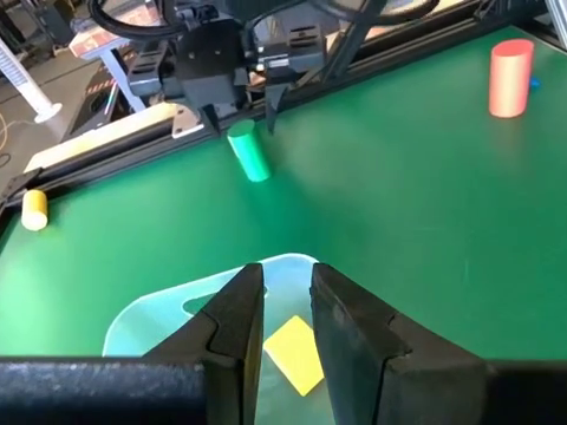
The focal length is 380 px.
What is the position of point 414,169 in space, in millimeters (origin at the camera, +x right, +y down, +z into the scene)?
(117, -39, 356)

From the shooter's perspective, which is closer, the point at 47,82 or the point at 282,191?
the point at 282,191

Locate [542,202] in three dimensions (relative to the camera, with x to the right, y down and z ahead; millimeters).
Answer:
(189, -7, 292)

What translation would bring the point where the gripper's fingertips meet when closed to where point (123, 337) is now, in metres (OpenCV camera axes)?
(-0.101, 0.057, 0.119)

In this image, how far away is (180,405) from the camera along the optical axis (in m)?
0.035

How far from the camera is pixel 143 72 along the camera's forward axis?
0.326m

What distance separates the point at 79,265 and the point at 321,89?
35.8 centimetres

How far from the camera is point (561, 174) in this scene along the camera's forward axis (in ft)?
1.000

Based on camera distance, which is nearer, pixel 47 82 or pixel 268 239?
pixel 268 239

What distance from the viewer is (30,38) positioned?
4.787 metres

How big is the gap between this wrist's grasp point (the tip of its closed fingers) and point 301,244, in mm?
225

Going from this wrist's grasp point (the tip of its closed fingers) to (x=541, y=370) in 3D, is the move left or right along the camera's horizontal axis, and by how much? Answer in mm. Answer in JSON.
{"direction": "right", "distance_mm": 22}

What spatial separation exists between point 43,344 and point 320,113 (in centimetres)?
38.7

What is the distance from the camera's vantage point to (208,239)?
376mm

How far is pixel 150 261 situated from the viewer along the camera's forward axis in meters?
0.379

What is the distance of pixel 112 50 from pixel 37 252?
121.9 cm

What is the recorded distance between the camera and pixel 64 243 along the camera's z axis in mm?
448

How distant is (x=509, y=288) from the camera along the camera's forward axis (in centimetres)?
25.4

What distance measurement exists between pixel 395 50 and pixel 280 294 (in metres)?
0.381

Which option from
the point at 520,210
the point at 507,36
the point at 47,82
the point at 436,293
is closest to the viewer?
the point at 436,293

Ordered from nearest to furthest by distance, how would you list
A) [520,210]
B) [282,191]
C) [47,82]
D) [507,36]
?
1. [520,210]
2. [282,191]
3. [507,36]
4. [47,82]

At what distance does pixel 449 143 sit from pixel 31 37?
6.076 m

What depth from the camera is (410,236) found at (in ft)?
1.004

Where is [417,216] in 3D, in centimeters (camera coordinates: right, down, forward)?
(10.8, 0.3, 31.8)

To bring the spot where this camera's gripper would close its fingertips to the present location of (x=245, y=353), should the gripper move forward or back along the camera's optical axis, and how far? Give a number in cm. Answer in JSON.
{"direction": "back", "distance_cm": 5.0}

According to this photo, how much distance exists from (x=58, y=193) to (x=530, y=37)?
63.2cm

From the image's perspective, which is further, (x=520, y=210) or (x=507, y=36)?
(x=507, y=36)
